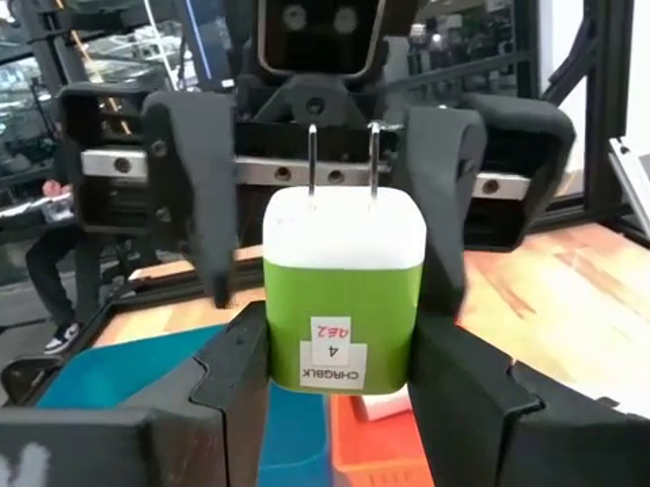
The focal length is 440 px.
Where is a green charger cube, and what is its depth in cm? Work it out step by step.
Pixel: (341, 305)
Endpoints: (344, 186), (344, 392)
Apparent span = 392 - 186 = 206 px
Actual span ~ 4.5 cm
Distance = focal length * actual span / apparent span = 440 * 4.5 / 206 = 9.6 cm
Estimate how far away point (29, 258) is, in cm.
218.5
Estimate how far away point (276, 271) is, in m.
0.088
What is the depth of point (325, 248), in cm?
8.5
